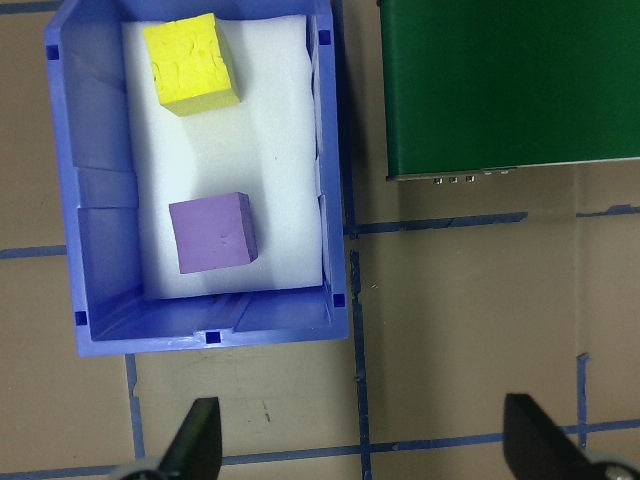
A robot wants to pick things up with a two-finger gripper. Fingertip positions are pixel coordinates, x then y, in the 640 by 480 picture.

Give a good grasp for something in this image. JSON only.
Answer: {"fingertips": [[171, 239], [260, 224]]}

